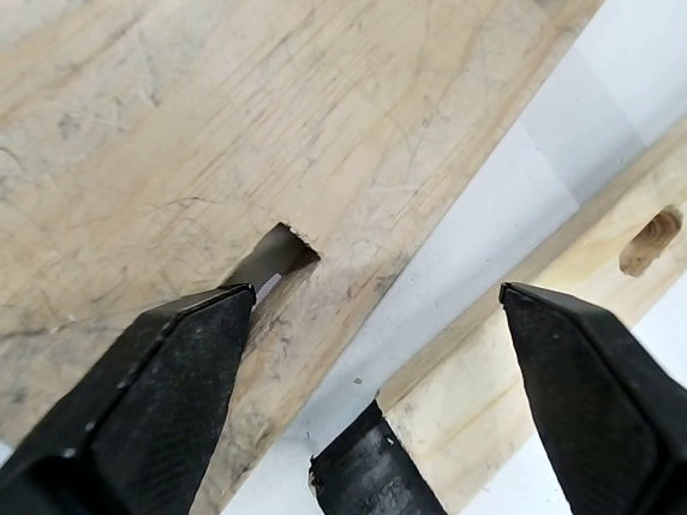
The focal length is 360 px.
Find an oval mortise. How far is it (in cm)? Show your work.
Pixel: (646, 246)
Opposite edges: (623, 272), (679, 211)
Apparent span = √((679 − 623)² + (272 − 211)²) = 83 px
Physical span ≈ 2.9 cm
Depth = focal length × physical span / apparent span = 360 × 2.9 / 83 = 12.6 cm
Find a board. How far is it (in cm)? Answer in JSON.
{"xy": [196, 106], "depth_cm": 9.5}
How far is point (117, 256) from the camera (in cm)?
8.5
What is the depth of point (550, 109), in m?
0.13
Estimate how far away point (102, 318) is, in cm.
8.3
